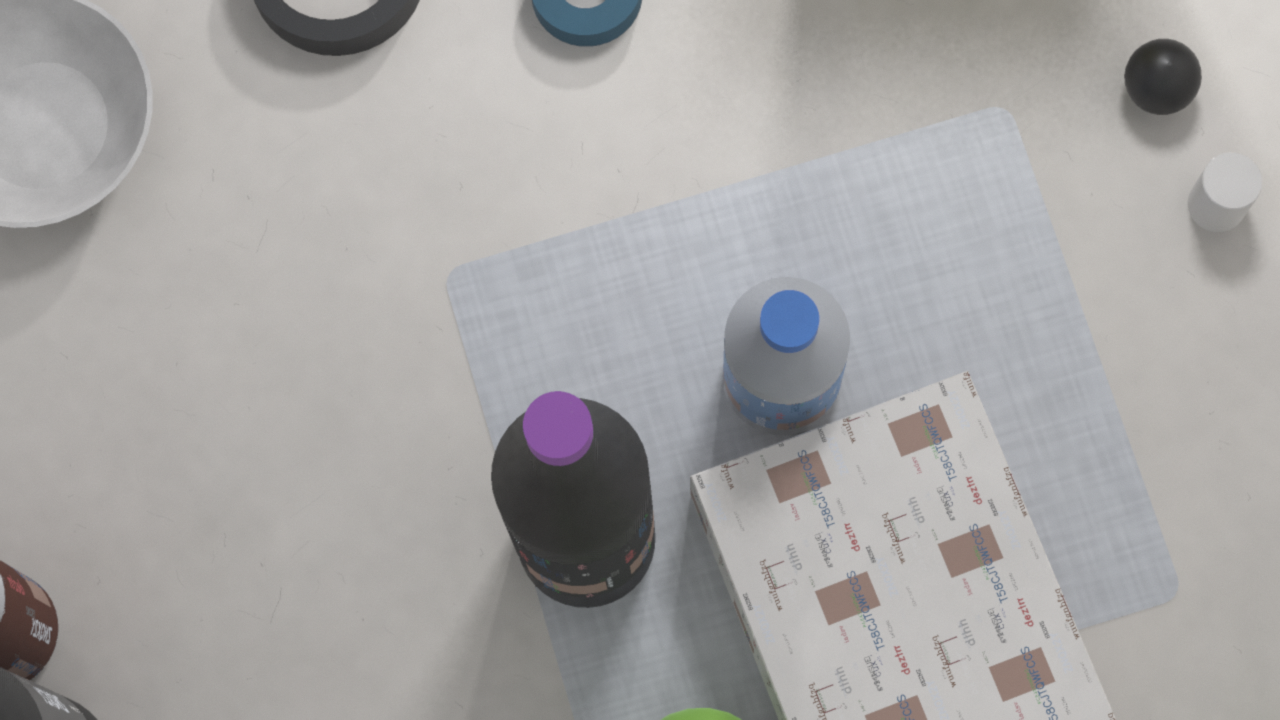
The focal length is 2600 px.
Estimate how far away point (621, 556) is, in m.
1.295
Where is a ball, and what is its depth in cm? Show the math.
Pixel: (1163, 76)
Edge pixels: (1128, 94), (1197, 59)
Apparent size = √((1197 - 1128)² + (94 - 59)²) = 77 px
True size ≈ 4.2 cm
Distance from the camera = focal length × true size / apparent size = 2600 × 4.2 / 77 = 141.8 cm
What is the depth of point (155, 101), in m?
1.491
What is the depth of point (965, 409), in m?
1.380
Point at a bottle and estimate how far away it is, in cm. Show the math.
Pixel: (576, 499)
Edge pixels: (498, 507), (650, 490)
Apparent size = √((650 - 498)² + (507 - 490)²) = 153 px
True size ≈ 7.3 cm
Distance from the camera = focal length × true size / apparent size = 2600 × 7.3 / 153 = 124.1 cm
